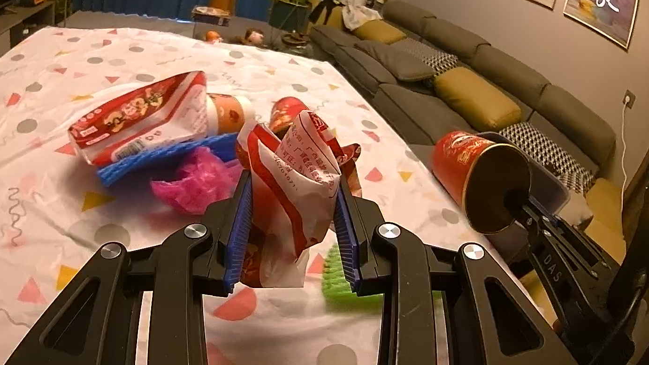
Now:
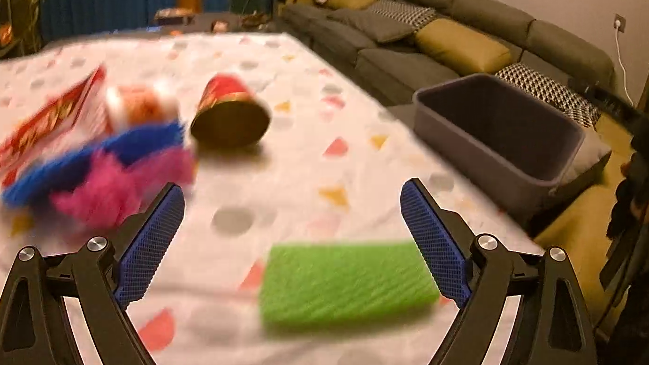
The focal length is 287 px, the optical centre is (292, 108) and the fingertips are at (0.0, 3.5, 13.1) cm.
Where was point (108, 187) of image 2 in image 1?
[211, 180]
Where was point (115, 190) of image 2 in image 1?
[217, 184]
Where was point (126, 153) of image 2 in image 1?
[224, 152]
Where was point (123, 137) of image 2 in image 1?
[222, 139]
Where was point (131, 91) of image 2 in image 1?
[219, 98]
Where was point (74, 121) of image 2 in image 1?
[170, 115]
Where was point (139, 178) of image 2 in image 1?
[230, 175]
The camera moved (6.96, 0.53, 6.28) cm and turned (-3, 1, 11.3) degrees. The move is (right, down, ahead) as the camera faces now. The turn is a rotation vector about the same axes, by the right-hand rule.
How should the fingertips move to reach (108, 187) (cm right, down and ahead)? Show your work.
Same point in image 1: (211, 180)
Lens distortion: too large to triangulate
Estimated depth ~ 16.2 cm
Right of the camera ~ -12.7 cm
Down from the camera ~ 5.4 cm
Offset = (right, down, depth) - fingertips = (-12.7, 5.4, 16.2) - (0.0, 3.5, 13.1) = (-12.7, 1.9, 3.1) cm
Would closing now pinch that exact spot? no
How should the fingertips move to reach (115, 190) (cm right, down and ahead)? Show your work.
Same point in image 1: (217, 184)
Lens distortion: too large to triangulate
Estimated depth ~ 16.6 cm
Right of the camera ~ -12.4 cm
Down from the camera ~ 5.7 cm
Offset = (right, down, depth) - fingertips = (-12.4, 5.7, 16.6) - (0.0, 3.5, 13.1) = (-12.4, 2.2, 3.5) cm
Would closing now pinch that exact spot? no
